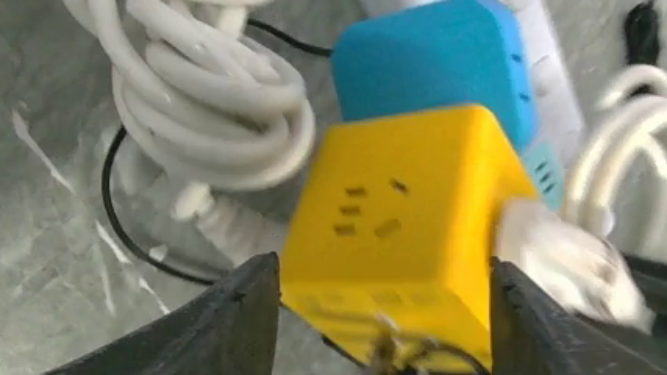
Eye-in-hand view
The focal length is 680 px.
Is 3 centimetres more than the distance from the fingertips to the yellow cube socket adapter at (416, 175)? no
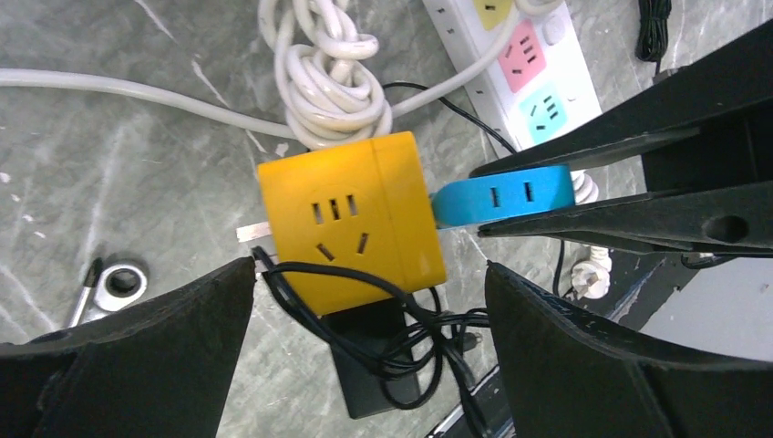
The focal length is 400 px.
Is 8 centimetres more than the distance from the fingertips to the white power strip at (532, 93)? no
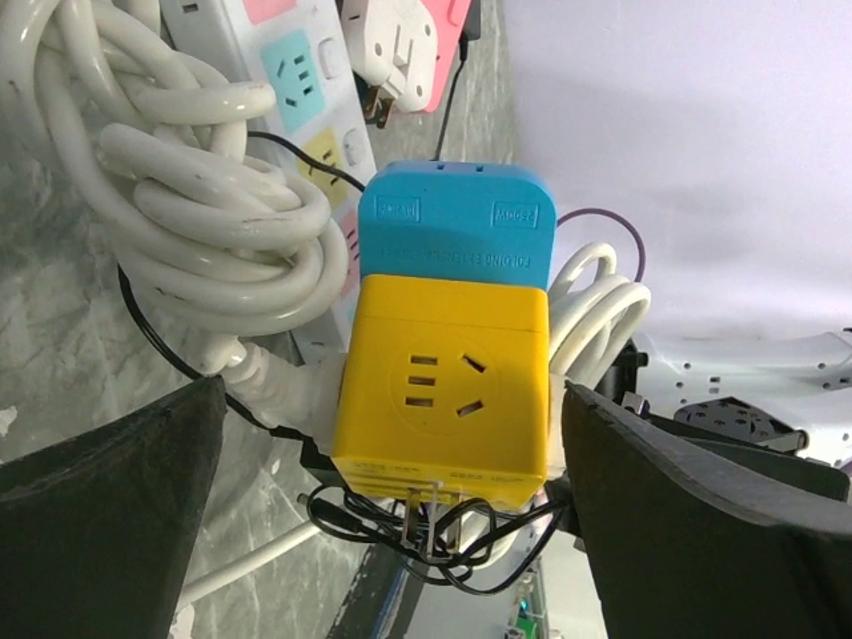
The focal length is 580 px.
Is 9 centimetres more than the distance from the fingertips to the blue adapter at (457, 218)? yes
